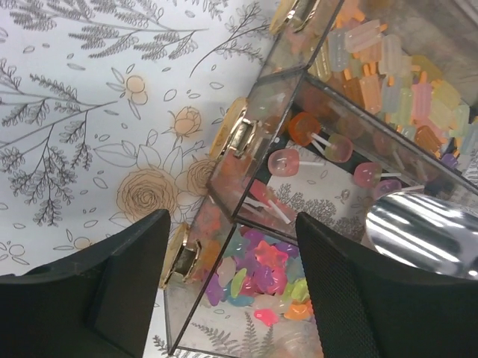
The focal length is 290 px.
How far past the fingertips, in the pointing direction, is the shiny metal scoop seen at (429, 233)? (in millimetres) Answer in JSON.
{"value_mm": 14}
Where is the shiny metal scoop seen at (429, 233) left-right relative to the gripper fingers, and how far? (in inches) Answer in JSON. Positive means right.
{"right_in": 5.1}
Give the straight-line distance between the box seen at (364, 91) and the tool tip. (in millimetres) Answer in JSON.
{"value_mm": 141}
